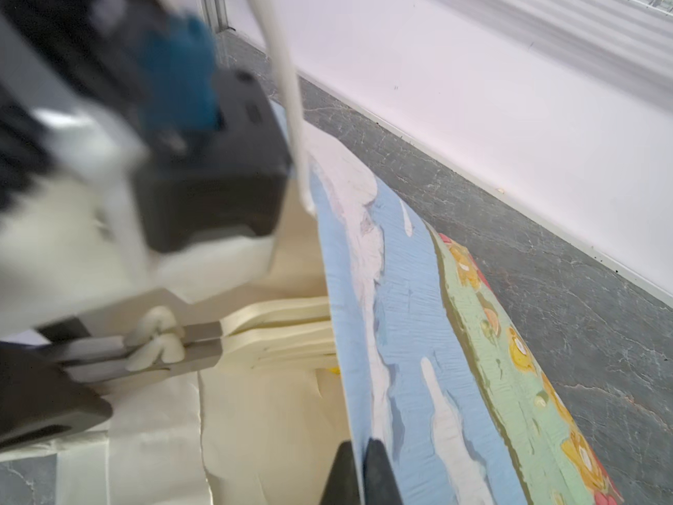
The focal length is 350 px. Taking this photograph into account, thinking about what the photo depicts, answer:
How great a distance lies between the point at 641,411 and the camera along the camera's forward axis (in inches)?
13.07

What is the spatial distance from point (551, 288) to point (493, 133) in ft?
0.697

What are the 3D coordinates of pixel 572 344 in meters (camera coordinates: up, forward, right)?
(-0.096, 0.368, 0.262)

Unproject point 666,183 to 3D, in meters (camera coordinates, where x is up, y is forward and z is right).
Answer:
(0.073, 0.378, 0.379)

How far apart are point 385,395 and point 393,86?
503 millimetres

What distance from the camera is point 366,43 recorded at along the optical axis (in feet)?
1.741

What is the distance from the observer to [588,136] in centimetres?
40.5

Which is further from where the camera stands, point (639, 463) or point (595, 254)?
point (595, 254)

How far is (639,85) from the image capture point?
13.92 inches

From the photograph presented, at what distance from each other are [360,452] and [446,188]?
1.473 feet

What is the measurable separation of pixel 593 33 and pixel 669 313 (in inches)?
12.61

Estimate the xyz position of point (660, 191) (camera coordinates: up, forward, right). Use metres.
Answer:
(0.066, 0.384, 0.378)

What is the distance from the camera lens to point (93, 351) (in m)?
0.148

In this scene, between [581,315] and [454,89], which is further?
[454,89]

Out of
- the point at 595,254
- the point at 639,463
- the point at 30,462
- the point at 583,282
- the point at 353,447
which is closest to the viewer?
the point at 353,447

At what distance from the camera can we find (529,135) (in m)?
0.446

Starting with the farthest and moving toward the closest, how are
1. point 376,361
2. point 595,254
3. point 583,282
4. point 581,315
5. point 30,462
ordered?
point 595,254 > point 583,282 > point 581,315 > point 30,462 > point 376,361

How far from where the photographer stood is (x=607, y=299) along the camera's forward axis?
0.403 meters

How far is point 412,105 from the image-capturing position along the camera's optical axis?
0.535 m

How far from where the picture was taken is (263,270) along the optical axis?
0.097 meters

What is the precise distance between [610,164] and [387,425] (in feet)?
1.473

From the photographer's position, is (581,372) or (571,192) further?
(571,192)

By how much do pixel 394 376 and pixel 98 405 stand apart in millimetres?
120
